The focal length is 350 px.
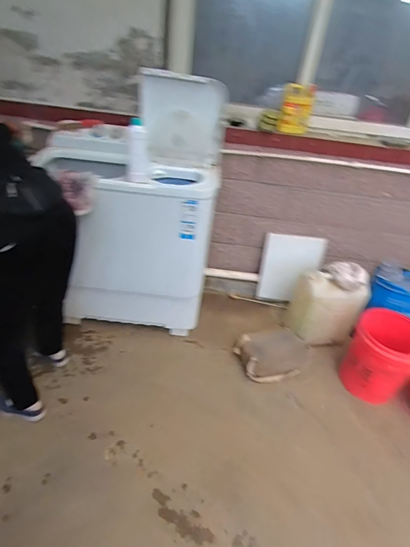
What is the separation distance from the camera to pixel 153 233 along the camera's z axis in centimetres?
171.4

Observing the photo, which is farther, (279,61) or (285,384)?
(279,61)

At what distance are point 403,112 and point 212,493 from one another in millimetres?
2224

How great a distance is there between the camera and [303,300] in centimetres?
182.2

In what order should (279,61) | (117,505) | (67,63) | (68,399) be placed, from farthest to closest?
(279,61)
(67,63)
(68,399)
(117,505)

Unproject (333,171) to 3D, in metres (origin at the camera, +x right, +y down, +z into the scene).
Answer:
(0.732, -0.585, 1.991)

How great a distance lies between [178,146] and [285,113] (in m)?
0.575

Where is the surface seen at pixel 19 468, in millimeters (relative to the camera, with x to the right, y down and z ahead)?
(-719, 755, 1344)

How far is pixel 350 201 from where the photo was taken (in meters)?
2.049

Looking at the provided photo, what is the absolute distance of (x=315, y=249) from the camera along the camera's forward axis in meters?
2.187

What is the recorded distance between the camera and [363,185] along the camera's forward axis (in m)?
1.979

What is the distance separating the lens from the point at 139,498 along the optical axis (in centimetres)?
128.7

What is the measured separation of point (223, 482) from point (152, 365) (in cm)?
65.7

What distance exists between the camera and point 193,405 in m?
1.642

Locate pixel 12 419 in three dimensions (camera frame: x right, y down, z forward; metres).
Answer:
(-0.824, 0.622, 1.481)

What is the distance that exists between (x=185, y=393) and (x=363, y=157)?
1.602 metres

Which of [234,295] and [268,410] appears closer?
[268,410]

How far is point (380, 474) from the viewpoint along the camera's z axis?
1.501m

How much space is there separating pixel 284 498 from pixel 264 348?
2.193 ft

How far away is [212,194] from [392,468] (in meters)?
1.457

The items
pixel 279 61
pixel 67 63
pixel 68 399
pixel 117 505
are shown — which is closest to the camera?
pixel 117 505

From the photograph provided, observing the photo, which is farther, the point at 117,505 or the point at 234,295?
the point at 234,295

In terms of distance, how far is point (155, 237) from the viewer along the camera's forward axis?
1724mm
